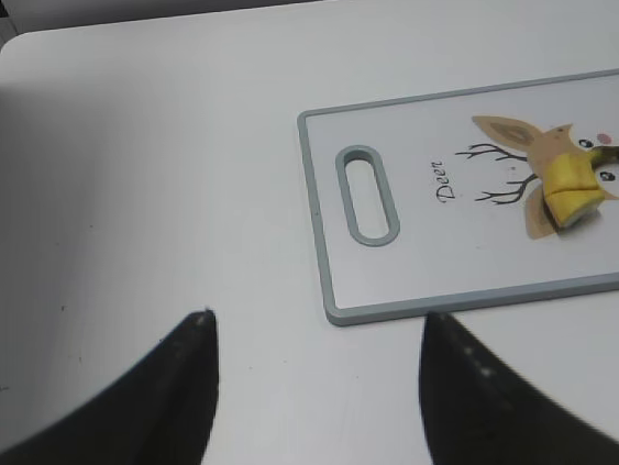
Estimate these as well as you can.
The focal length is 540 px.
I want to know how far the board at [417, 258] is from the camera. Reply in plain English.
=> It's about 40.6 cm away.
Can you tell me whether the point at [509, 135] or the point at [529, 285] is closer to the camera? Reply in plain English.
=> Should be the point at [529, 285].
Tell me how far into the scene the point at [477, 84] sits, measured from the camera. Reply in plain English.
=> Looks like 52.9 cm.
